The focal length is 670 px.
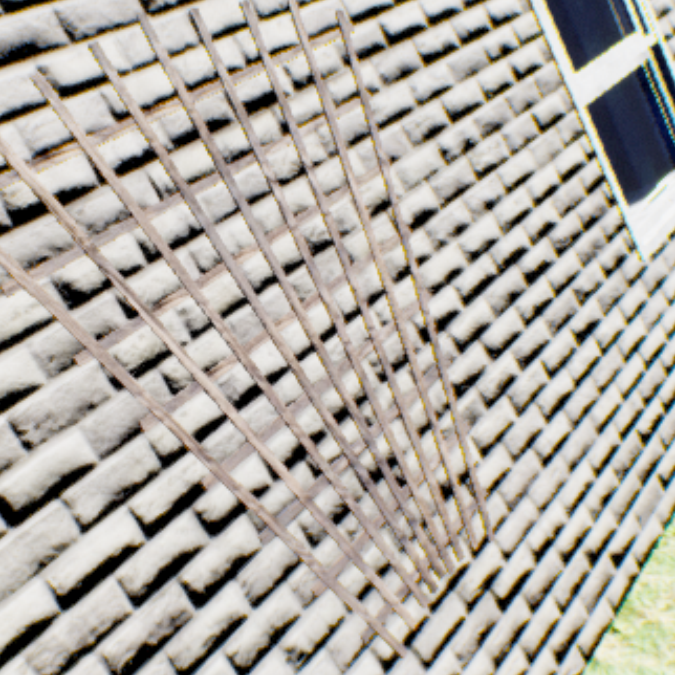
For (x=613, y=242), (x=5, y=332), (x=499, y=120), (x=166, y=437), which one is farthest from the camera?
(x=613, y=242)

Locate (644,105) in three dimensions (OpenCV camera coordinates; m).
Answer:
(1.63, -1.27, 4.01)

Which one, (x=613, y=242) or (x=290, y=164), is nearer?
(x=290, y=164)

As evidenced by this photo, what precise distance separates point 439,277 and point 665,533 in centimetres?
170

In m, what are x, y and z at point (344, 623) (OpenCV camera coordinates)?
(0.01, 0.83, 1.99)

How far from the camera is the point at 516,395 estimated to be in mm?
2655

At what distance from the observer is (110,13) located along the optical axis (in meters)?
1.72

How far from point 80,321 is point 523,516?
1.78m

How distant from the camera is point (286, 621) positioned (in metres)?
1.86

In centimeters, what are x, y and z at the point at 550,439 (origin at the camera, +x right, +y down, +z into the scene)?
(78, 39, 276)

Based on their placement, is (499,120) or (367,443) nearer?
(367,443)

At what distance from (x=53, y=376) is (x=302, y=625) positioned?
992mm

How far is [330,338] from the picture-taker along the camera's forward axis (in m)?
2.09

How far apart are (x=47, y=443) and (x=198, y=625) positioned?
0.62m

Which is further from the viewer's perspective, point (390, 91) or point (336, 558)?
point (390, 91)

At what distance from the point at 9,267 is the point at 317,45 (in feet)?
4.19

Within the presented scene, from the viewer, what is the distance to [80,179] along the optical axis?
1.61 m

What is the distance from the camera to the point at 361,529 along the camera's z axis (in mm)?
2076

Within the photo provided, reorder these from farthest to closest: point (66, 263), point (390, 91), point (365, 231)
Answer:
point (390, 91), point (365, 231), point (66, 263)

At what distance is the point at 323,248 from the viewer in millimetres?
2118

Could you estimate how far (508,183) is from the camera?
9.17 feet

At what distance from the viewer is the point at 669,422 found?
336 centimetres

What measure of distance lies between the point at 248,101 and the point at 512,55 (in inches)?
56.0
